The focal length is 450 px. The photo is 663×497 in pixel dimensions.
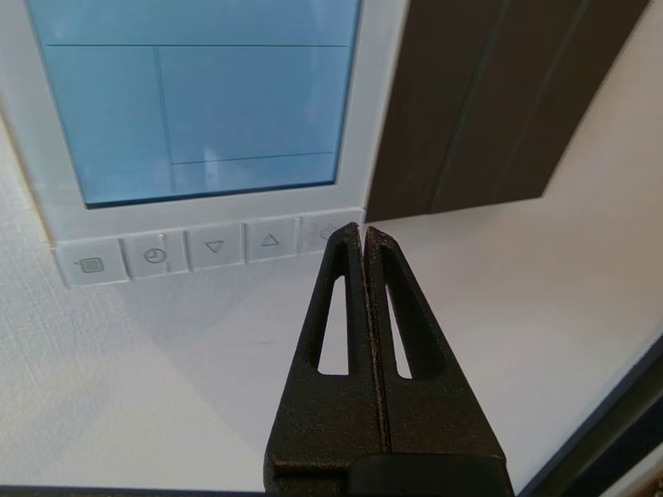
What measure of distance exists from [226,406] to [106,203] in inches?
5.32

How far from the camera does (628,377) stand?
403mm

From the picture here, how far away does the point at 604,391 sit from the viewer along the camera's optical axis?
415mm

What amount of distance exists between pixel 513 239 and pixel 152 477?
21.8cm

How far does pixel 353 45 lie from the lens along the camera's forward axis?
4.07 inches

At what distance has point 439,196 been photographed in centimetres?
15.6

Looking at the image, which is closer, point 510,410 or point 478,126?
point 478,126

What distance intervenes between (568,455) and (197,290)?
48.6 centimetres

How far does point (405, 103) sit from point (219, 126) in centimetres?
5.1

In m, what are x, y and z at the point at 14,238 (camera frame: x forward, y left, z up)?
(0.123, 0.088, 0.003)

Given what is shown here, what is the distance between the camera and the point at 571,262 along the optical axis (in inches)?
9.52

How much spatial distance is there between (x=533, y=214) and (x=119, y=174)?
6.69 inches

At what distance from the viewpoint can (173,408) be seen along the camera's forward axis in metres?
0.199

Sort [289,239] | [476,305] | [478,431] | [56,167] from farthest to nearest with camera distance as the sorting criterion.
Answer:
1. [476,305]
2. [289,239]
3. [56,167]
4. [478,431]

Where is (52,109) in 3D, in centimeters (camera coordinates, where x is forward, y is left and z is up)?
(9.1, 5.7, 2.8)

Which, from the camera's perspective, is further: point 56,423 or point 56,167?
point 56,423

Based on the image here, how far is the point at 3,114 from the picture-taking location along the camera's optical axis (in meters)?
0.088

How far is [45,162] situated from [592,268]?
0.868ft

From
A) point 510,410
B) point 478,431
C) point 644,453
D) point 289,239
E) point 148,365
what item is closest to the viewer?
point 478,431

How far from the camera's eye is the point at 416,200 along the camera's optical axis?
153 mm

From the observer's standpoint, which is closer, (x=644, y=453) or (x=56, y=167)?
(x=56, y=167)

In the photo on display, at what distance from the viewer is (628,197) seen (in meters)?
0.222

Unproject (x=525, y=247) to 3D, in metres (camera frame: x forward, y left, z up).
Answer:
(0.216, -0.094, 0.000)
